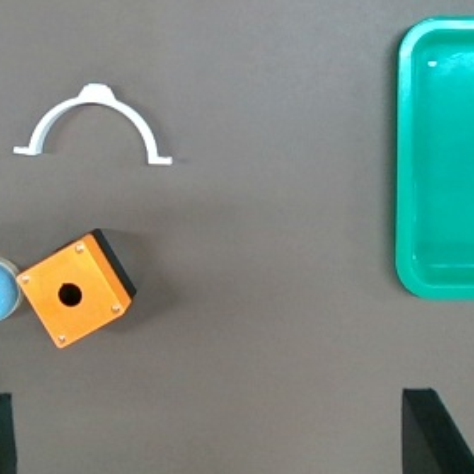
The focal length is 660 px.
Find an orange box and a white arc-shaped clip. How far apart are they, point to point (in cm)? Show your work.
Orange box: at (79, 289), depth ≈ 59.4 cm
White arc-shaped clip: at (98, 92), depth ≈ 62.8 cm
Offset in the image plane ≈ 18.0 cm
Depth offset = 62.8 - 59.4 = 3.4 cm
Distance = √(offset in the image plane² + depth offset²) = √(18.0² + 3.4²) = 18.3 cm
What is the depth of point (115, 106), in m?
0.628
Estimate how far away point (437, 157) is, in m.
0.640
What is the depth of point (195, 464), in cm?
67.4
